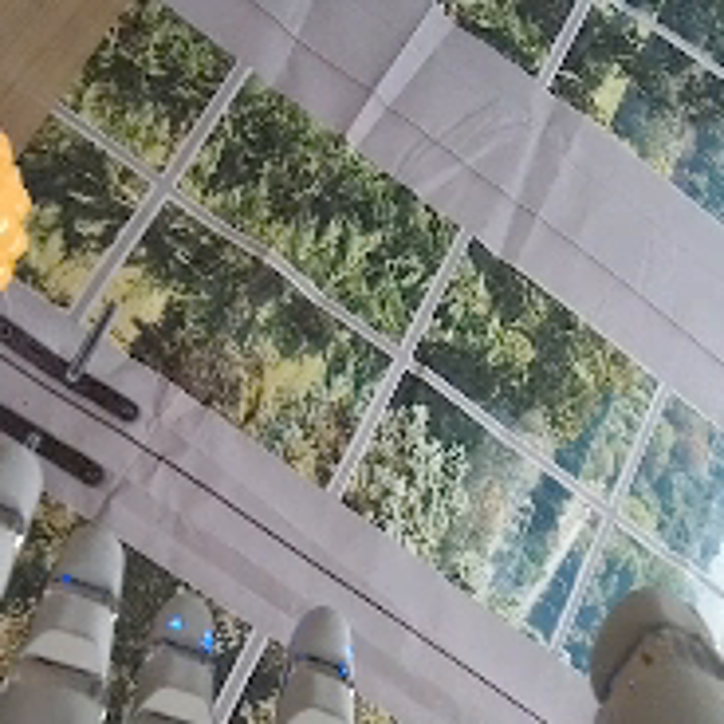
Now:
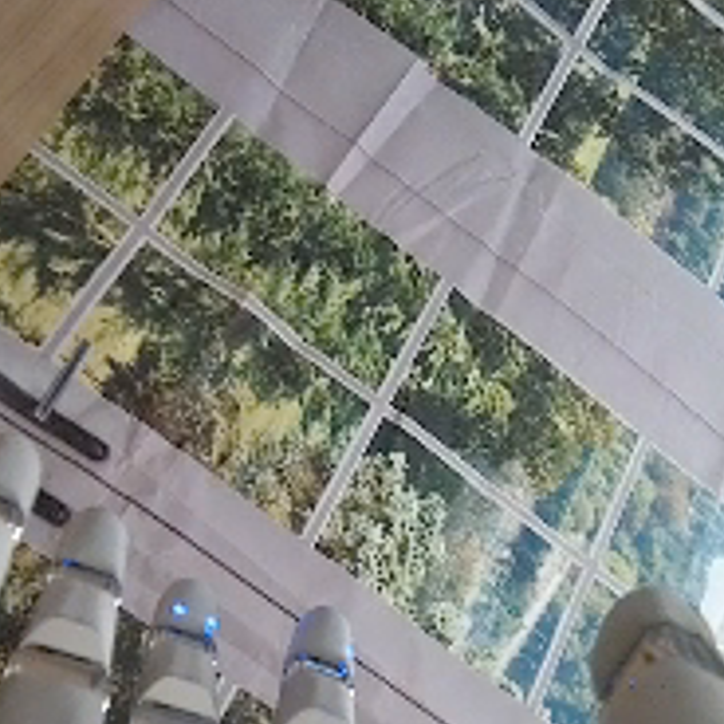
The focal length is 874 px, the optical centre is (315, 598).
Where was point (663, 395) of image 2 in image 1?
[683, 340]
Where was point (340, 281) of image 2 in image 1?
[360, 233]
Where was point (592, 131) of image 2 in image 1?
[611, 72]
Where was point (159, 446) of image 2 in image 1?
[187, 405]
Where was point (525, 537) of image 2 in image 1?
[546, 485]
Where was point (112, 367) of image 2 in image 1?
[139, 328]
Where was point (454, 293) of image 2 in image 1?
[474, 242]
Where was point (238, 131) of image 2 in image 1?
[255, 84]
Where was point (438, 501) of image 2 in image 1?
[461, 452]
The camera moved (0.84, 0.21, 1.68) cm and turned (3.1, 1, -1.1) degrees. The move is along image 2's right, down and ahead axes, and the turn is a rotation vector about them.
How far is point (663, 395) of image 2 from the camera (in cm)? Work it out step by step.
Match in image 1: (683, 340)
Lens distortion: small, but non-square pixels can throw off triangulation
Estimated depth ≈ 70.8 cm
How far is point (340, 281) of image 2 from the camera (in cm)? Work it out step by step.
Match in image 1: (360, 233)
Lens distortion: small, but non-square pixels can throw off triangulation
Estimated depth ≈ 63.4 cm
